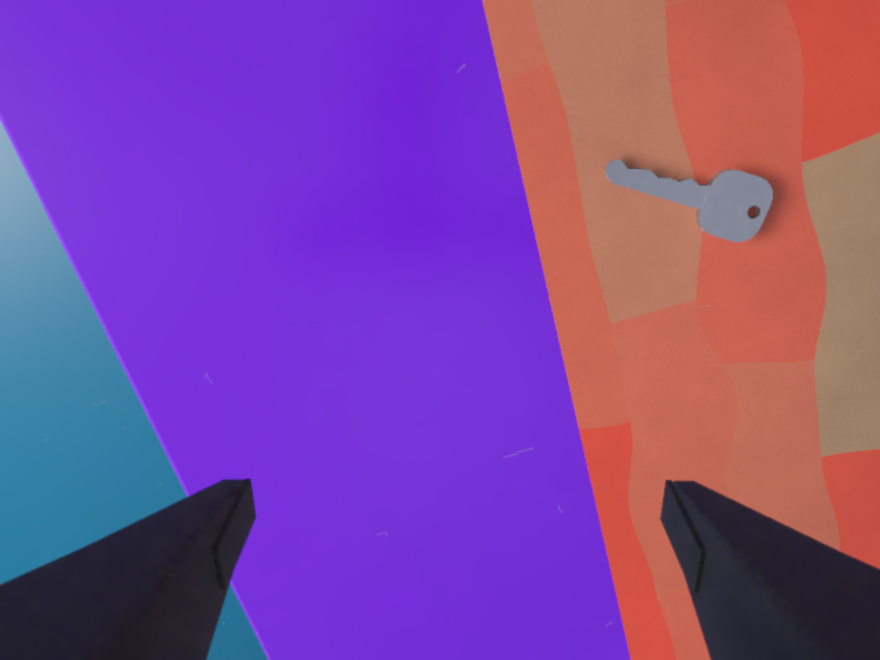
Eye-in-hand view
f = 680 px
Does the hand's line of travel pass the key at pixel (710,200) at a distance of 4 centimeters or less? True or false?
False.
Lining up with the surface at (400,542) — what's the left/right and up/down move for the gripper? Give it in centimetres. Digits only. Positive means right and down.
[-1.9, 8.9]
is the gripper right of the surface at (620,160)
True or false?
False.
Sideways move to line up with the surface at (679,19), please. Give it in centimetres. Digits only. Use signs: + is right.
6.1
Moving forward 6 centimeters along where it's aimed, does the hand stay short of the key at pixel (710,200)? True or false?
True.
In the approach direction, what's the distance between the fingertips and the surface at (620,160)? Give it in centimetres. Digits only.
10.3
